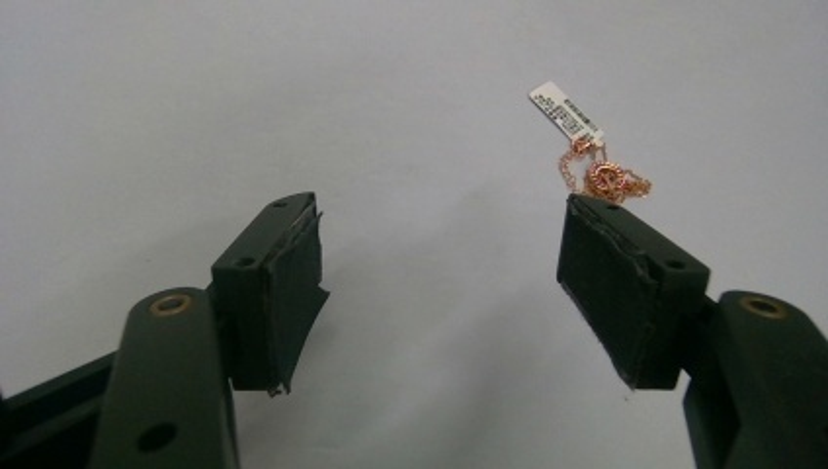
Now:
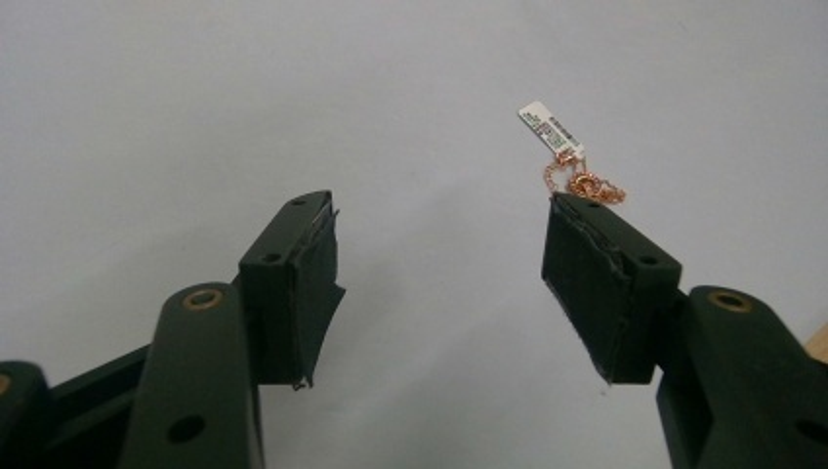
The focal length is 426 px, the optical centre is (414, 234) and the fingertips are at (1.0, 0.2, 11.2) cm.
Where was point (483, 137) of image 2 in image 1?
[490, 124]
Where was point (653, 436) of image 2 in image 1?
[678, 441]
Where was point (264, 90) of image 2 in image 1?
[245, 77]
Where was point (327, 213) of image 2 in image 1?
[309, 215]
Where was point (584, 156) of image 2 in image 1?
[604, 143]
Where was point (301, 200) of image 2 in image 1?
[283, 202]
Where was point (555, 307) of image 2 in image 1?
[572, 309]
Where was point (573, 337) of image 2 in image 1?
[592, 341]
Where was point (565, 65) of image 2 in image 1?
[580, 41]
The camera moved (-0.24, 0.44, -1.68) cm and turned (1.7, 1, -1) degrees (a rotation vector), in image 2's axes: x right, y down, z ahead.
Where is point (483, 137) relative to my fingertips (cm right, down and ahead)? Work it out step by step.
Match in image 1: (490, 124)
Lens distortion: small
With the camera's turn undone = (490, 124) rotated by (-1.7, -1, 1) degrees = (484, 139)
Parallax in y = 139 - 137 = 2 px, too small to triangulate
Depth by eye ≈ 17.3 cm
Right of the camera = (x - centre x) * depth / focal length = (483 - 414) * 17.3 / 426 = 2.8 cm
Down from the camera = (y - centre y) * depth / focal length = (137 - 234) * 17.3 / 426 = -3.9 cm
From the fingertips = (right, down, depth) - fingertips = (2.8, -3.9, 17.3) - (1.0, 0.2, 11.2) = (1.8, -4.1, 6.1) cm
Between the fingers? no
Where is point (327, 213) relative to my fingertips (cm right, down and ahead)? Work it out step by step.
Match in image 1: (309, 215)
Lens distortion: small
With the camera's turn undone = (309, 215) rotated by (-1.7, -1, 1) degrees = (301, 226)
Parallax in x = 301 - 327 = -26 px
Pixels from centre = 301 - 414 = -113 px
Depth = (focal length * move right - pixels from centre * move ahead) / parallax = (426 * (-0.24) - (-113) * (-1.68)) / (-26) = (-102.24 - 189.84) / (-26) = -292.08 / (-26) = 11.2 cm
Right of the camera = (x - centre x) * depth / focal length = (327 - 414) * 11.2 / 426 = -2.3 cm
Down from the camera = (y - centre y) * depth / focal length = (213 - 234) * 11.2 / 426 = -0.6 cm
From the fingertips = (right, down, depth) - fingertips = (-2.3, -0.6, 11.2) - (1.0, 0.2, 11.2) = (-3.3, -0.8, 0.0) cm
Between the fingers? maybe
